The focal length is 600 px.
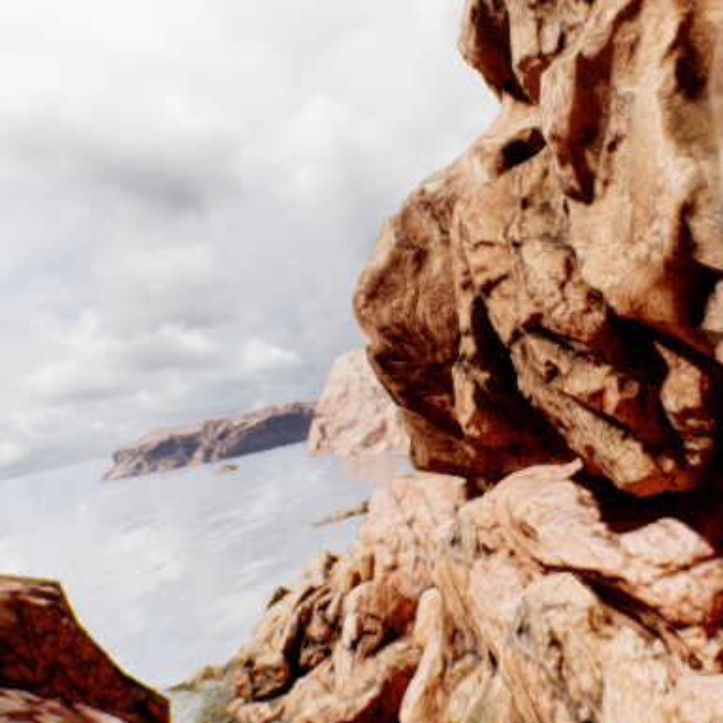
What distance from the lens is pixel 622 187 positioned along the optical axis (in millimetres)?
9739

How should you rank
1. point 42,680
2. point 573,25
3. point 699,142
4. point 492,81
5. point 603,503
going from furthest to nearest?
point 492,81, point 603,503, point 42,680, point 573,25, point 699,142

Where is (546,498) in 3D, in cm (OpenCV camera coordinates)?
(653, 462, 2059)

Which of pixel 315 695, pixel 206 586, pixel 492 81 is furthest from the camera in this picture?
pixel 206 586

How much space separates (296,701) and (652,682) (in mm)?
24632

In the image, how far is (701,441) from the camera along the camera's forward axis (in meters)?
11.1

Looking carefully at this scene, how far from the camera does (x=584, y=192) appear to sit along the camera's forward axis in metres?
10.7

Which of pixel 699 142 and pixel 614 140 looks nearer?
pixel 699 142

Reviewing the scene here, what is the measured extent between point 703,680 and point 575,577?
10.1 metres

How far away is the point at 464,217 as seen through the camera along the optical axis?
14570mm

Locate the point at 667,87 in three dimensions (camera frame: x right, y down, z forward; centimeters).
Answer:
(484, -433, 849)

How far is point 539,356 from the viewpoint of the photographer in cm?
1272

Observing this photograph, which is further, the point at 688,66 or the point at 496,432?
the point at 496,432

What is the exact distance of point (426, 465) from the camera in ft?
114

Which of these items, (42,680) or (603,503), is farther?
(603,503)

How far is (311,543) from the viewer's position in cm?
7861

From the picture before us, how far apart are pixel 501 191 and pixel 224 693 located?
3906cm

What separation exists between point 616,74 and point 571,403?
7035 millimetres

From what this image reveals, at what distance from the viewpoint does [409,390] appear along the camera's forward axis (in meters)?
30.4

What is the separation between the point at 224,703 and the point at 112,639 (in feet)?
85.8

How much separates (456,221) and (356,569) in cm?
3313

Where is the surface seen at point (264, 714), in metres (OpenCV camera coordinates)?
(-4.94, 19.62, 37.60)

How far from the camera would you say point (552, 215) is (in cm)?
1297
